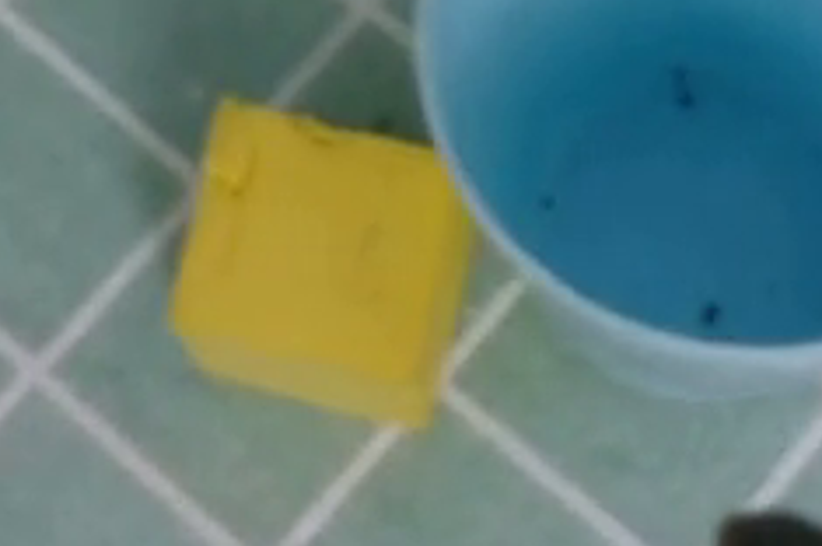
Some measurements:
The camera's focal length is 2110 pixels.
Input: Does the width of the yellow cube exceed 0.03 meters?
Output: Yep
Input: What distance is the cup from the camera at?
Output: Roughly 0.350 meters
Input: Quick one: depth of the yellow cube?
Output: Roughly 0.322 meters
